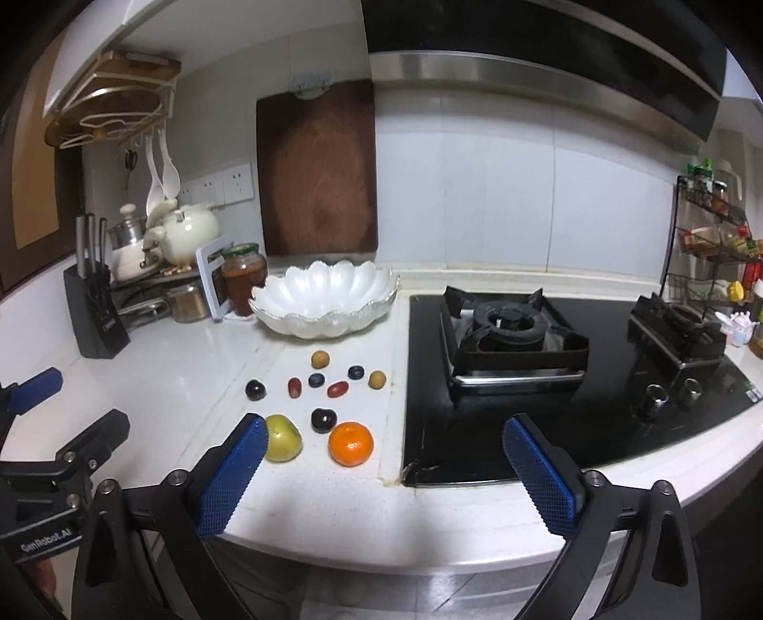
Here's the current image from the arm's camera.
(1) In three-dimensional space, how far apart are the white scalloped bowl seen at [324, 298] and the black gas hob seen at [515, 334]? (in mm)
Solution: ~401 millimetres.
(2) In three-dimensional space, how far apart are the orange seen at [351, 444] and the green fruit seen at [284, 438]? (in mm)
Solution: ~66 millimetres.
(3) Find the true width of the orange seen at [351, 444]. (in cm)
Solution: ~4.5 centimetres.
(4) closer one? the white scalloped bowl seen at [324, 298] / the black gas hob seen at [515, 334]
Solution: The black gas hob.
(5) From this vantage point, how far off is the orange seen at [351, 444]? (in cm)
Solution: ~26.4 centimetres.
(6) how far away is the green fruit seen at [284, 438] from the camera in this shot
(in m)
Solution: ~0.261 metres.
